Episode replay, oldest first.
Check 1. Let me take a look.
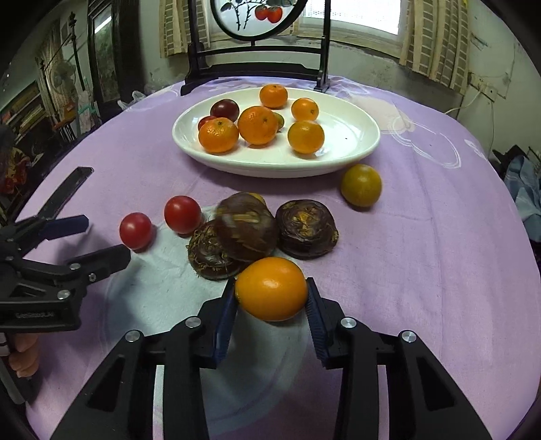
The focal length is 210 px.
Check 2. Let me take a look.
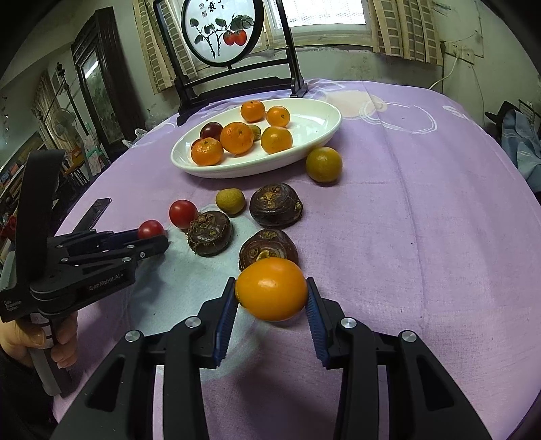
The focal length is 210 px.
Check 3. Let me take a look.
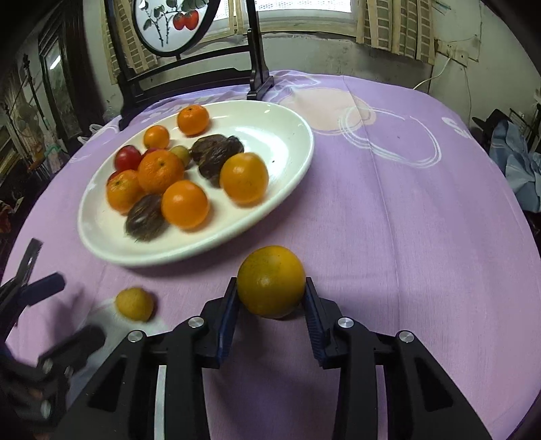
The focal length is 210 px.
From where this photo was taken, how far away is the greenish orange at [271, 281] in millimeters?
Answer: 97
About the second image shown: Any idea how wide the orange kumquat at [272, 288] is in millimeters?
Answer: 36
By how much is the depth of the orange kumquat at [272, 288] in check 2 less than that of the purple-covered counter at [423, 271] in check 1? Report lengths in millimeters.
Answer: 34
